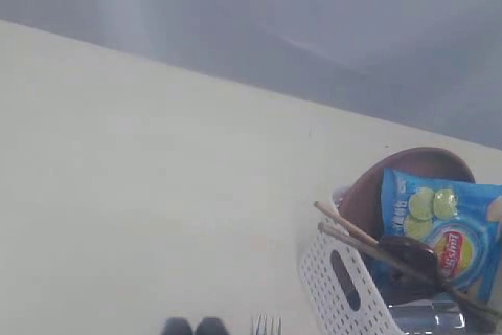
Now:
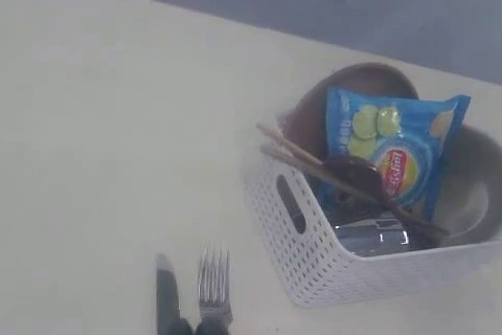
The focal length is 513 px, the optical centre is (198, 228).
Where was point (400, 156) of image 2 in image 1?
[456, 238]
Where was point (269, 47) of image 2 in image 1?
[323, 123]
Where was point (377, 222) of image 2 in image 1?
[432, 303]
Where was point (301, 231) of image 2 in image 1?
[355, 308]
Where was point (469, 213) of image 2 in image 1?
out of view
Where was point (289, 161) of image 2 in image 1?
[344, 239]
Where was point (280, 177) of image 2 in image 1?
[334, 252]
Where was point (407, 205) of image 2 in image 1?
[463, 287]
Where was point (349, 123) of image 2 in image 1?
[405, 203]
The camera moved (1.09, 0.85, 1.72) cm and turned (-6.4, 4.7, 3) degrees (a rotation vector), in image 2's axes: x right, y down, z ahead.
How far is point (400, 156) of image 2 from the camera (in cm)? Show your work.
Match in image 1: (456, 238)
Lens distortion: small
With the camera's turn undone = (456, 238) rotated by (6.4, -4.7, -3) degrees = (405, 169)
Disparity in y = 169 − 156 = 13 px
Pixels from centre = 169 − 228 = -59 px
Depth = (focal length × move down − pixels from centre × move ahead) ÷ disparity = (513 × 0.85 − (-59) × 1.72) ÷ 13 = (436.05 − (-101.48)) ÷ 13 = 537.53 ÷ 13 = 41.3 cm
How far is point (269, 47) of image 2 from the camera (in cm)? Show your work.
Match in image 1: (323, 123)
Lens distortion: small
With the camera's turn undone = (323, 123) rotated by (6.4, -4.7, -3) degrees = (275, 58)
Disparity in y = 58 − 47 = 11 px
Pixels from centre = 58 − 228 = -170 px
Depth = (focal length × move down − pixels from centre × move ahead) ÷ disparity = (513 × 0.85 − (-170) × 1.72) ÷ 11 = (436.05 − (-292.4)) ÷ 11 = 728.45 ÷ 11 = 66.2 cm
